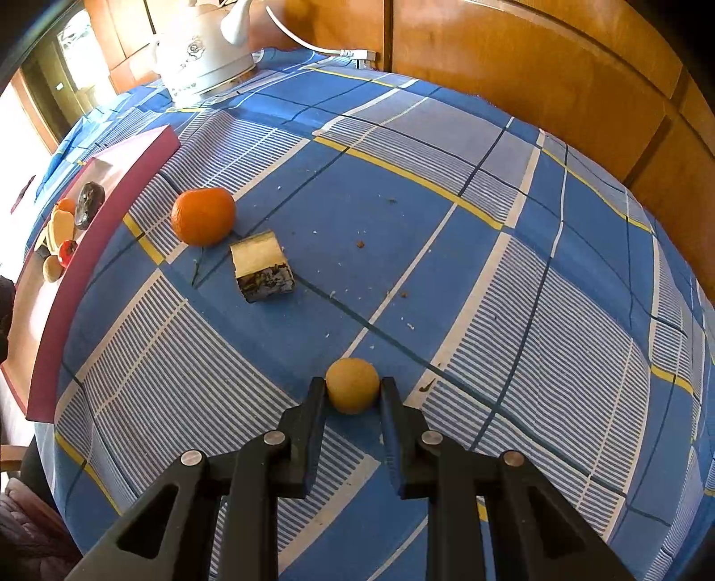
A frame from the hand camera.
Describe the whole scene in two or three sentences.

A table with a blue cloth of stripes and checks has a round orange fruit, a pale block with dark sides and a small tan ball on it, with the ball between the tips of a black gripper. On the left is a pink-edged box holding several food-like items. A white pot-like appliance and wooden panelling are at the back.

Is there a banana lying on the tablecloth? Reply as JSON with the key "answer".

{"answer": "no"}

Checking: how far is the small tan round fruit at pixel column 352, row 385 from my camera right now? Reply in plain English.

About 10.9 cm.

Point column 225, row 256 is it farther from camera than point column 384, row 340? (yes/no)

yes

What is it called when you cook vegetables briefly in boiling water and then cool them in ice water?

Blanching

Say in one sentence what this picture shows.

A black two-fingered gripper is at a small round tan item on a table covered with a blue patterned cloth.

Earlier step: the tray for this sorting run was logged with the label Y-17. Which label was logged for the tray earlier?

The tray was logged with the label Y-17.

